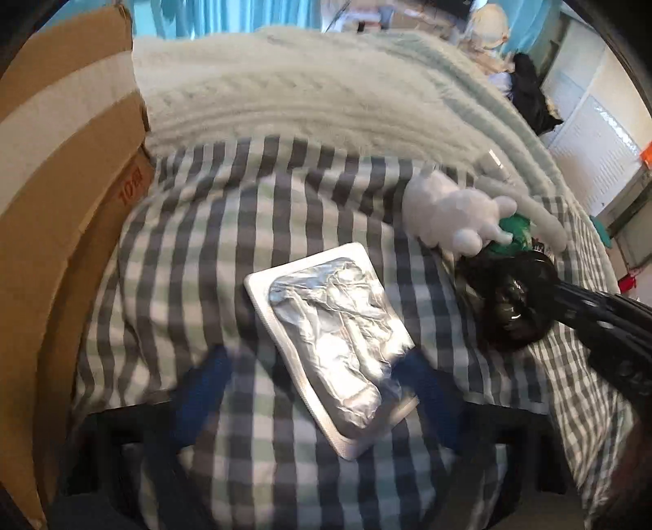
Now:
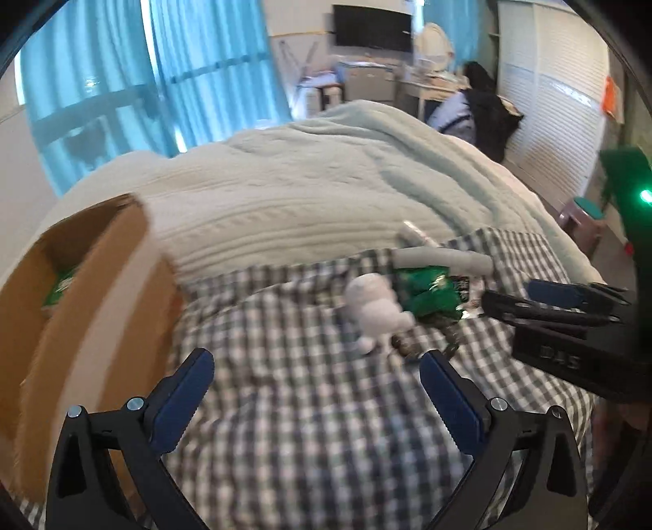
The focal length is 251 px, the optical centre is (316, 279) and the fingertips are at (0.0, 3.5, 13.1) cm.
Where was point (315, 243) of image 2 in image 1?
[376, 131]
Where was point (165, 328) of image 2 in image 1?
[111, 217]
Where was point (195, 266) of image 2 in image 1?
[183, 133]
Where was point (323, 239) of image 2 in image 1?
[388, 131]
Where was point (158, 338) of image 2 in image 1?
[92, 229]
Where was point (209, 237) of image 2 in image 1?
[213, 97]
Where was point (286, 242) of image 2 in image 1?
[333, 118]
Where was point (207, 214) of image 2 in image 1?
[217, 74]
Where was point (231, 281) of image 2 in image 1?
[235, 152]
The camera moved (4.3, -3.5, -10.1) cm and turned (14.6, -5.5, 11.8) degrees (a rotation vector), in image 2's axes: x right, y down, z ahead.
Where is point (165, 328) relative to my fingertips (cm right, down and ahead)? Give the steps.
In image 1: (111, 217)
Lens distortion: too large to triangulate
Depth by eye ≈ 21.8 cm
Right of the camera ≈ -15.3 cm
Down from the camera ≈ 5.0 cm
From the fingertips = (right, down, depth) − fingertips = (-15.3, 5.0, 21.8) − (0.0, 3.5, 13.1) = (-15.3, 1.5, 8.7) cm
Is that point where the fingertips would close? no
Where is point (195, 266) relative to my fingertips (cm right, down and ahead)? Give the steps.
In image 1: (183, 133)
Lens distortion: too large to triangulate
Depth by eye ≈ 28.7 cm
Right of the camera ≈ -15.1 cm
Down from the camera ≈ -1.6 cm
From the fingertips = (right, down, depth) − fingertips = (-15.1, -1.6, 28.7) − (0.0, 3.5, 13.1) = (-15.1, -5.1, 15.6) cm
Is that point where the fingertips would close? no
